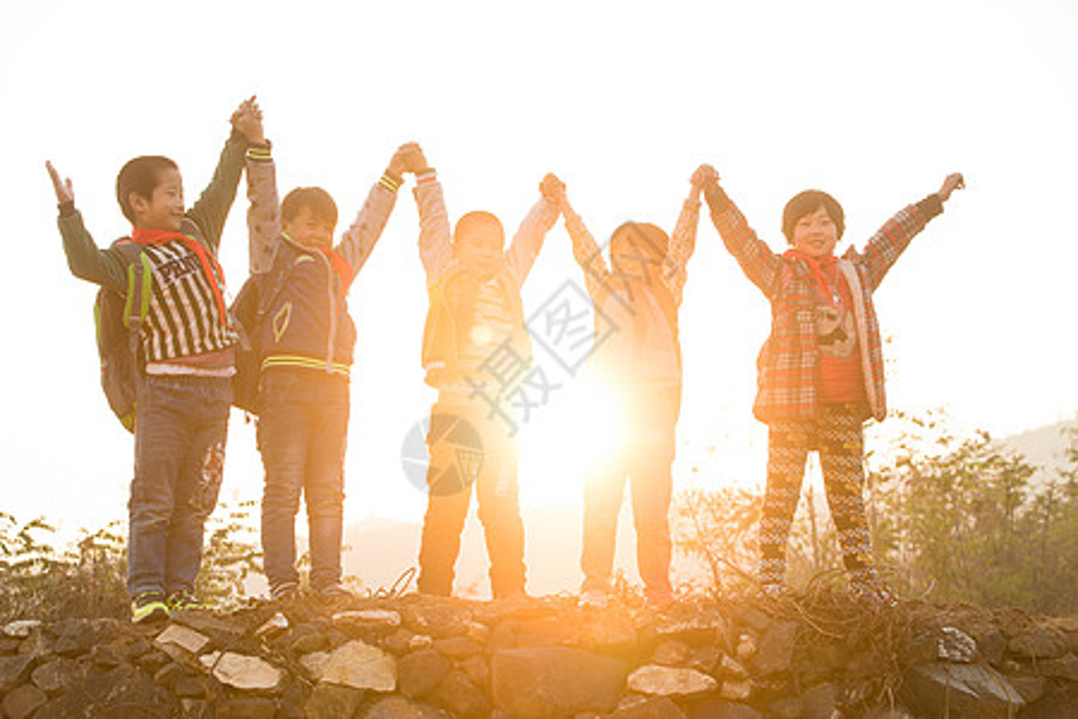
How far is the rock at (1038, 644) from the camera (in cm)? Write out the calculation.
Opposite edges: (1008, 643), (1068, 643)
True span ≈ 27.8 cm
Apparent span = 1068 - 1008 = 60 px
Focal length ≈ 830 px
Distance from the camera = focal length * true span / apparent span = 830 * 27.8 / 60 = 384.6 cm
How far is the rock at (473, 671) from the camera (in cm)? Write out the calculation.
Opposite edges: (478, 655), (478, 687)
True span ≈ 14.2 cm
Apparent span = 687 - 655 = 32 px
Distance from the camera = focal length * true span / apparent span = 830 * 14.2 / 32 = 368.3 cm
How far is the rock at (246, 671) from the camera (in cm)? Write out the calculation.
Opposite edges: (200, 661), (282, 675)
True span ≈ 35.6 cm
Apparent span = sqrt((282 - 200)^2 + (675 - 661)^2) = 83 px
Distance from the camera = focal length * true span / apparent span = 830 * 35.6 / 83 = 356.0 cm
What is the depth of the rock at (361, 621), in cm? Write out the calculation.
Opposite edges: (331, 620), (401, 620)
True span ≈ 31.4 cm
Apparent span = 401 - 331 = 70 px
Distance from the camera = focal length * true span / apparent span = 830 * 31.4 / 70 = 372.3 cm
